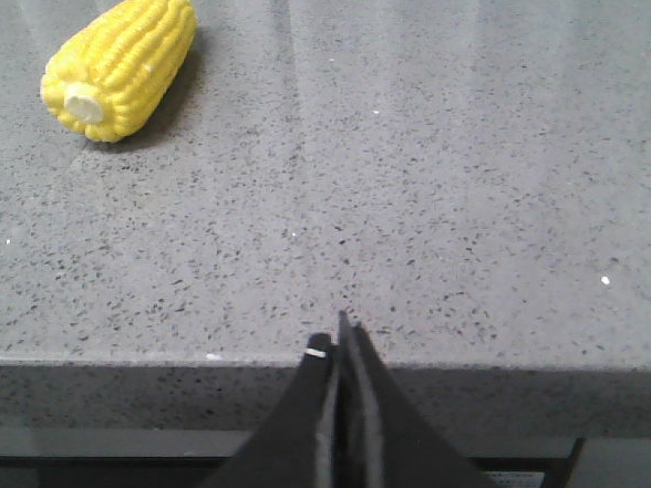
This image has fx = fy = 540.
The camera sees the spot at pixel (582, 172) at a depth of 24 cm.
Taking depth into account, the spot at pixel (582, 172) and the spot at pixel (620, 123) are 5 cm apart.
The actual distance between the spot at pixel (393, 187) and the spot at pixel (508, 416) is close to 10 cm.
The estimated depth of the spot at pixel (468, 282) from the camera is 19 cm.
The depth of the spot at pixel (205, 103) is 31 cm.
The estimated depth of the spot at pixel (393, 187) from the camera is 23 cm.
